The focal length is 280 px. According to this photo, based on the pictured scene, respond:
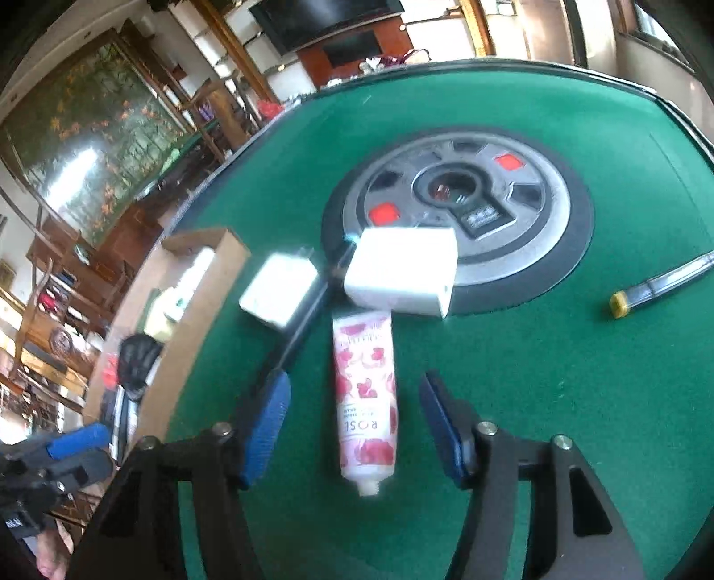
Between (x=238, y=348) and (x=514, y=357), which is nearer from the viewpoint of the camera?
(x=514, y=357)

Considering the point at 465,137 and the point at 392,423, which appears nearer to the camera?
the point at 392,423

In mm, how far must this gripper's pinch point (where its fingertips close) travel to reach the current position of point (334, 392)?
23

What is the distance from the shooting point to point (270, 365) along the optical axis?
15.3 centimetres

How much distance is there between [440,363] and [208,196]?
1.522 feet

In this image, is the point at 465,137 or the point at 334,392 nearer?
the point at 334,392

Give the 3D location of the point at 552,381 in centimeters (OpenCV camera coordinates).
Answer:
(9.3, 3.8, 10.1)

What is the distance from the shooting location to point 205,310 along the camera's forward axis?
201 mm

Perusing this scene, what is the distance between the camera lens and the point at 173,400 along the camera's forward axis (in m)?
0.18

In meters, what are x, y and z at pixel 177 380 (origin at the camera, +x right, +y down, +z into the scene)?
(-0.141, 0.064, 0.181)

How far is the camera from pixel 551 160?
6.50 inches

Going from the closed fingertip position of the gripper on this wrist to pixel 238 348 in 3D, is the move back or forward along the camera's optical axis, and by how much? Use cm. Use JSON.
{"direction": "forward", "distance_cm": 6.2}

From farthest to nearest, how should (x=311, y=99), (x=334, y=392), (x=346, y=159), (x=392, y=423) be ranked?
1. (x=311, y=99)
2. (x=346, y=159)
3. (x=334, y=392)
4. (x=392, y=423)

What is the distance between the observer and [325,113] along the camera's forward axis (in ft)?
1.36

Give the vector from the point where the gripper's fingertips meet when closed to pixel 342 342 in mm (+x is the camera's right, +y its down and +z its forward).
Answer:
(-7, -14, 15)

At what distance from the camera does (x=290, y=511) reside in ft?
0.37

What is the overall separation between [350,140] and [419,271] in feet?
0.82

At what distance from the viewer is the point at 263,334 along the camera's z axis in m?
0.19

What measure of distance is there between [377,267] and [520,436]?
0.11 meters

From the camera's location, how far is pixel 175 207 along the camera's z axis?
1997 millimetres

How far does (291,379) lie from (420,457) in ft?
0.29

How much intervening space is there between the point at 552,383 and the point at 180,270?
1.243 feet

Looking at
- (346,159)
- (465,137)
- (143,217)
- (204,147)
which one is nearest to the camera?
(465,137)

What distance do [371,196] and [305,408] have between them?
0.17 m

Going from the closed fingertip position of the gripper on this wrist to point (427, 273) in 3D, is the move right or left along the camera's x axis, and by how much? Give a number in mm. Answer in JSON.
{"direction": "right", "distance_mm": 35}

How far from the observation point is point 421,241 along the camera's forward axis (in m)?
0.14

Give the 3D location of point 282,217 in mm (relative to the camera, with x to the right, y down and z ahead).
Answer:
(-72, -83, 260)
